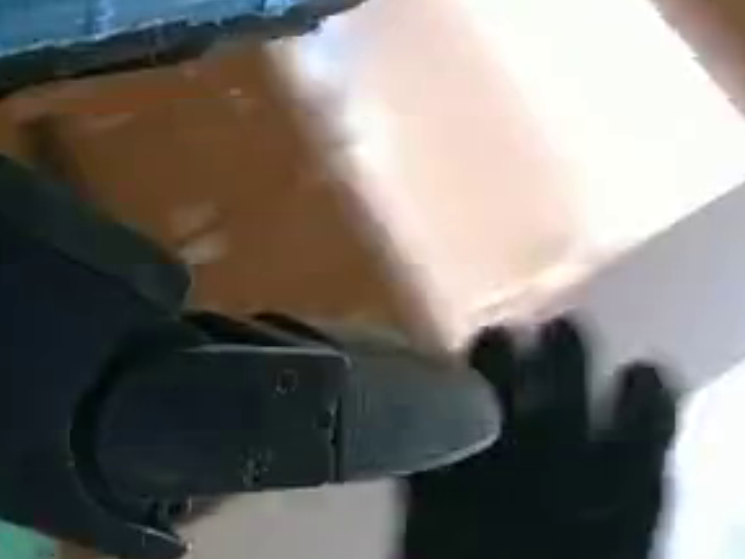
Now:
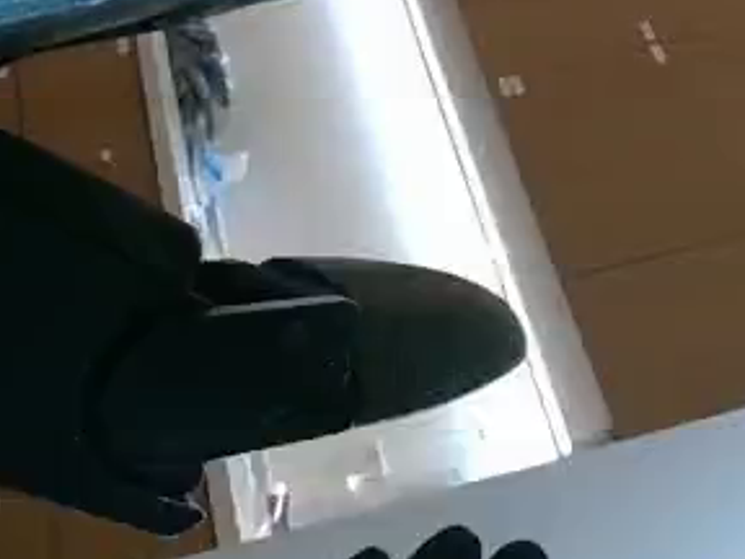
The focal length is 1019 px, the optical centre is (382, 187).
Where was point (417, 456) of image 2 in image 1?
[609, 227]
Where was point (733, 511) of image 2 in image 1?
out of view
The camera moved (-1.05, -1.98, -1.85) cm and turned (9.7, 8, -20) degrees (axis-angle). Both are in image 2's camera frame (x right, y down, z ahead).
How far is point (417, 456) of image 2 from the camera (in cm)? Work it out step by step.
Same point in image 1: (609, 227)
Lens distortion: small
Corrected for the turn = (609, 227) rotated by (-9.7, -8, 20) degrees = (412, 449)
Shift in y = 449 - 456 = -7 px, too small to triangulate
Depth: about 190.0 cm
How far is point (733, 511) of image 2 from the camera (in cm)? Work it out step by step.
Same point in image 1: out of view, so can't triangulate
Depth: about 100.3 cm
